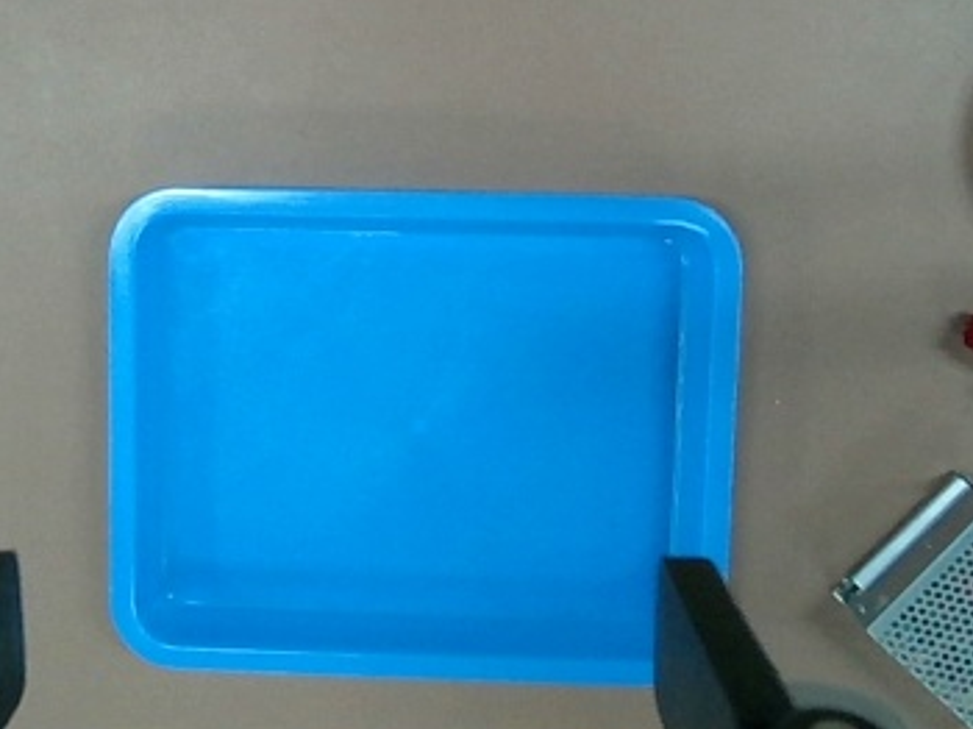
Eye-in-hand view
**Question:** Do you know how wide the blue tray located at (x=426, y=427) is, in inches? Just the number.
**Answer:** 13.1

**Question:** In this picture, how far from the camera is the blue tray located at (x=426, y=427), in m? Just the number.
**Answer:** 0.605

